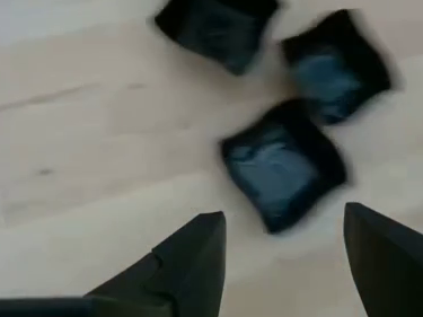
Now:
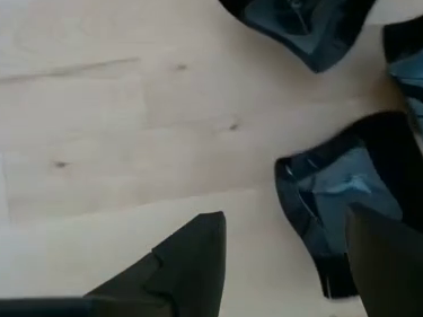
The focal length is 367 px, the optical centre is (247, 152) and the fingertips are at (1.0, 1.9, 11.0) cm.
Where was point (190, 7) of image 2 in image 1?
[135, 41]
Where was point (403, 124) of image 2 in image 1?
[302, 103]
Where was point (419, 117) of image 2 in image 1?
[313, 99]
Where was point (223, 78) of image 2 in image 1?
[170, 91]
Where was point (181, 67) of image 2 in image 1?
[134, 86]
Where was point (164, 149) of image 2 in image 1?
[132, 149]
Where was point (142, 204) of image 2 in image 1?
[121, 194]
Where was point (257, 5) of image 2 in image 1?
[188, 33]
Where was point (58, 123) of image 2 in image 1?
[39, 139]
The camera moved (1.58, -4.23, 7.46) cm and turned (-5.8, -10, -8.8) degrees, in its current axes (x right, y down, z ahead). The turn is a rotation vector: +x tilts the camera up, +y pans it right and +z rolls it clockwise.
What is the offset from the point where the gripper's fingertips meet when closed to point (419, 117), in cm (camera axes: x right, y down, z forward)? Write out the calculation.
Same point in image 1: (313, 99)
Lens distortion: small
Without the rotation = (313, 99) rotated by (5.8, 10, 8.8) degrees = (395, 73)
Disparity in y = 73 - 117 = -44 px
Pixels from centre = 73 - 152 = -79 px
Depth = (focal length × move down - pixels from centre × move ahead) / disparity = (367 × (-4.23) - (-79) × 7.46) / (-44) = (-1552.41 - (-589.34)) / (-44) = -963.07 / (-44) = 21.9 cm
Right of the camera = (x - centre x) × depth / focal length = (419 - 247) × 21.9 / 367 = 10.3 cm
Down from the camera = (y - centre y) × depth / focal length = (117 - 152) × 21.9 / 367 = -2.1 cm
From the fingertips = (right, down, depth) - fingertips = (10.3, -2.1, 21.9) - (1.0, 1.9, 11.0) = (9.3, -4.0, 10.9) cm
Would closing now pinch that exact spot? no
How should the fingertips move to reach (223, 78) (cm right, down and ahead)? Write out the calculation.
Same point in image 1: (170, 91)
Lens distortion: small
Without the rotation = (170, 91) rotated by (5.8, 10, 8.8) degrees = (247, 47)
Disparity in y = 47 - 78 = -31 px
Pixels from centre = 47 - 152 = -105 px
Depth = (focal length × move down - pixels from centre × move ahead) / disparity = (367 × (-4.23) - (-105) × 7.46) / (-31) = (-1552.41 - (-783.3)) / (-31) = -769.11 / (-31) = 24.8 cm
Right of the camera = (x - centre x) × depth / focal length = (223 - 247) × 24.8 / 367 = -1.6 cm
Down from the camera = (y - centre y) × depth / focal length = (78 - 152) × 24.8 / 367 = -5.0 cm
From the fingertips = (right, down, depth) - fingertips = (-1.6, -5.0, 24.8) - (1.0, 1.9, 11.0) = (-2.6, -6.9, 13.8) cm
Would closing now pinch that exact spot? no
